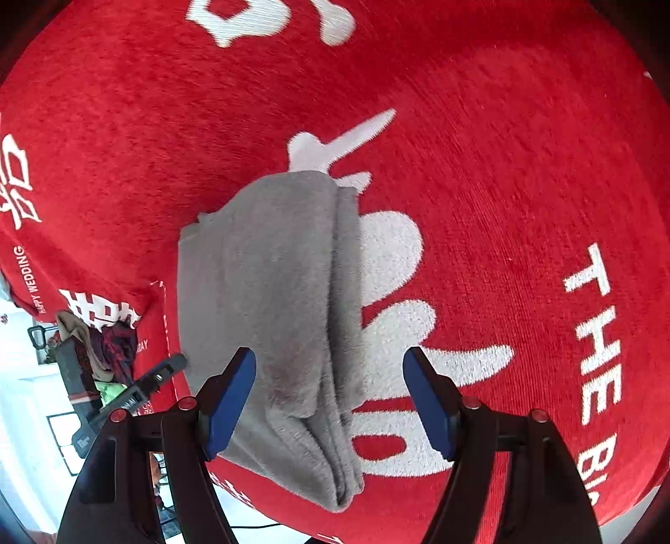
Operator: How far does pixel column 265, row 392 lie from the point of view of this shot? No need to be exact.
Robot: Along the camera's viewing axis, pixel column 265, row 392 is 6 in out.
Operator: Quick one: depth of pixel column 454, row 190? No need to be exact.
Robot: In this image, the depth of pixel column 454, row 190 is roughly 6 in.
Operator: How far is pixel column 289, row 427 from where the picture was taken? No need to be exact.
Robot: The range from the camera to pixel column 289, row 427 is 6 in.
Operator: distance from camera to pixel column 369, row 478? No need to be exact.
Robot: The camera's distance to pixel column 369, row 478 comes out to 6 in.
Operator: Find the depth of pixel column 349, row 158. No need to be exact.
Robot: The photo places pixel column 349, row 158 at a depth of 7 in.
Operator: Is pixel column 436, row 231 less than 13 in from the camera? (yes/no)
Robot: yes
